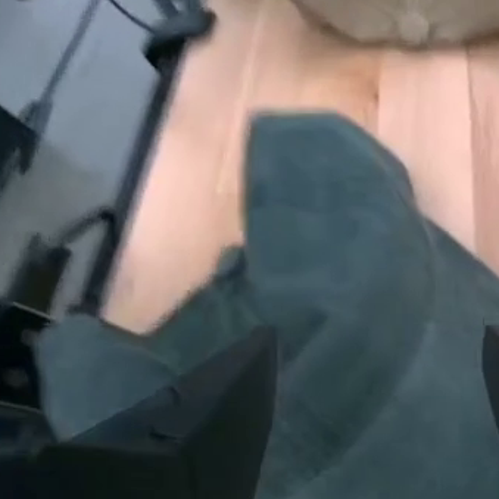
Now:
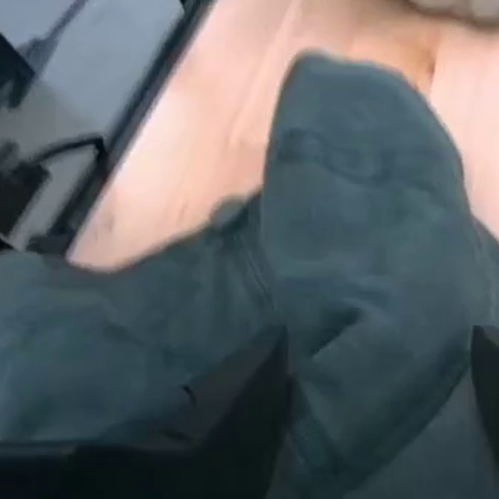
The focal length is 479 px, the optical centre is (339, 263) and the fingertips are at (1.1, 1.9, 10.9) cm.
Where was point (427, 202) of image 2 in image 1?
[375, 217]
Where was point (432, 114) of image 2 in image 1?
[374, 142]
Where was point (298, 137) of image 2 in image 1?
[264, 187]
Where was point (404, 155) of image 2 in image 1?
[351, 182]
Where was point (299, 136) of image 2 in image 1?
[265, 185]
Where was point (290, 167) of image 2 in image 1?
[262, 209]
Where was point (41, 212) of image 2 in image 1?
[72, 287]
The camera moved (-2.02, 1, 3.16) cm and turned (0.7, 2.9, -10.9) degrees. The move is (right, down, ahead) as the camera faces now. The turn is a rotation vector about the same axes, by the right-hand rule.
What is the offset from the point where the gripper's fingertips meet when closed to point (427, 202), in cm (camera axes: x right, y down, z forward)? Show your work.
Same point in image 1: (375, 217)
Lens distortion: small
Without the rotation = (375, 217) rotated by (-0.7, -2.9, 10.9) degrees = (358, 228)
Shift in x = 358 − 427 = -69 px
Pixels from centre = 358 − 339 = 19 px
Depth = (focal length × move right − pixels from centre × move ahead) / shift = (479 × (-2.02) − 19 × 3.16) / (-69) = (-967.58 − 60.04) / (-69) = -1027.62 / (-69) = 14.9 cm
Right of the camera = (x − centre x) × depth / focal length = (427 − 339) × 14.9 / 479 = 2.7 cm
Down from the camera = (y − centre y) × depth / focal length = (202 − 263) × 14.9 / 479 = -1.9 cm
Offset = (right, down, depth) − fingertips = (2.7, -1.9, 14.9) − (1.1, 1.9, 10.9) = (1.6, -3.8, 4.0) cm
Is that point where the fingertips would close? no
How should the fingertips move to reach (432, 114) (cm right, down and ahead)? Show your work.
Same point in image 1: (374, 142)
Lens distortion: small
Without the rotation = (374, 142) rotated by (-0.7, -2.9, 10.9) degrees = (371, 155)
Shift in x = 371 − 432 = -61 px
Pixels from centre = 371 − 339 = 32 px
Depth = (focal length × move right − pixels from centre × move ahead) / shift = (479 × (-2.02) − 32 × 3.16) / (-61) = (-967.58 − 101.12) / (-61) = -1068.7 / (-61) = 17.5 cm
Right of the camera = (x − centre x) × depth / focal length = (432 − 339) × 17.5 / 479 = 3.4 cm
Down from the camera = (y − centre y) × depth / focal length = (114 − 263) × 17.5 / 479 = -5.4 cm
Offset = (right, down, depth) − fingertips = (3.4, -5.4, 17.5) − (1.1, 1.9, 10.9) = (2.3, -7.3, 6.6) cm
Is that point where the fingertips would close? no
